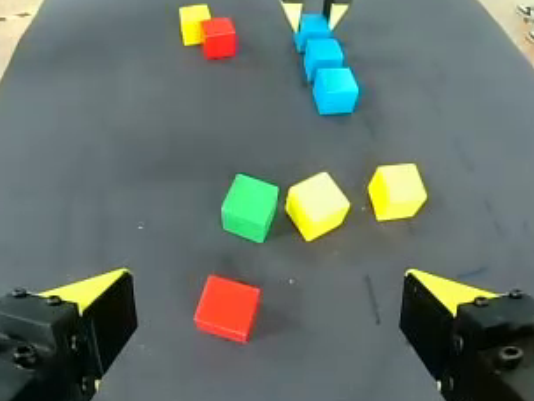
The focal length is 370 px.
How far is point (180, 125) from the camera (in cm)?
30.7
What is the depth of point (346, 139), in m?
0.314
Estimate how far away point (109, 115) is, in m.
0.307
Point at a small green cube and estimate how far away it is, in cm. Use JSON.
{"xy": [248, 206], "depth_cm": 23.1}
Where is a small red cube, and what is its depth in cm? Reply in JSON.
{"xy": [229, 308], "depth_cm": 19.0}
